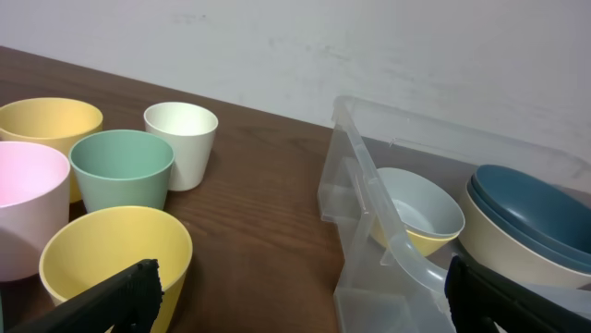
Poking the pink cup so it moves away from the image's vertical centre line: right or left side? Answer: Right
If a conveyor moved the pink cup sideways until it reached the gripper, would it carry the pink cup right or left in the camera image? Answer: Right
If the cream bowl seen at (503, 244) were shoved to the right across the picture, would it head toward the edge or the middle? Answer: The edge
